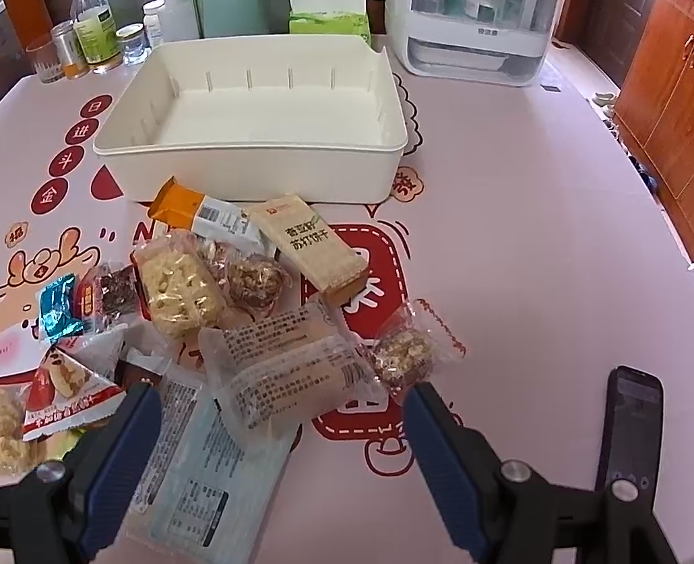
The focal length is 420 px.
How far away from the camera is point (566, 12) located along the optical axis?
2.332 m

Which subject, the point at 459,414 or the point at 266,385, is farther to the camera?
the point at 459,414

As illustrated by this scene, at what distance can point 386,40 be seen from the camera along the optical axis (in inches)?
25.62

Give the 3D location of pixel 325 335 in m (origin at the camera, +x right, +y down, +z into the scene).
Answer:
(-0.015, 0.039, 0.303)

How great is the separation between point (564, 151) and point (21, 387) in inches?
28.12

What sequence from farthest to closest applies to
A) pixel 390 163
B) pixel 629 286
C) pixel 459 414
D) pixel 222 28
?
pixel 222 28 > pixel 629 286 > pixel 390 163 > pixel 459 414

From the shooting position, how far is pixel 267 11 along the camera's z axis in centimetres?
63.9

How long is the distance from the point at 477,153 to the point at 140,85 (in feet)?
1.423

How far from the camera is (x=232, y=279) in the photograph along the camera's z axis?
0.346 metres

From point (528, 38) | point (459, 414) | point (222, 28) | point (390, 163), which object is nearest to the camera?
point (459, 414)

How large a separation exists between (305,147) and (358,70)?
0.250 metres

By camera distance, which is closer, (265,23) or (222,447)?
(222,447)

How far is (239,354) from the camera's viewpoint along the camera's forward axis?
0.278 m

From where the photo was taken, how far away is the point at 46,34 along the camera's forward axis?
1.747ft

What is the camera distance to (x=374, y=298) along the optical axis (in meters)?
0.371

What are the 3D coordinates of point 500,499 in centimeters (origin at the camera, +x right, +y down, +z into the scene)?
(3.5, 4.7, 7.6)

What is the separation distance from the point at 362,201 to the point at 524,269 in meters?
0.184

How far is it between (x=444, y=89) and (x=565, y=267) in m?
0.330

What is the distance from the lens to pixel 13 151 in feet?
1.521

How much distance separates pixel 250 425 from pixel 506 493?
0.215 meters

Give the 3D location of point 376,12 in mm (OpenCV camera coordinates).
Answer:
(71, -473, 617)

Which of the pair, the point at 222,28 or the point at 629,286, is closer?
the point at 629,286

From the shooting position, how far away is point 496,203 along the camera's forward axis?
44.8 cm
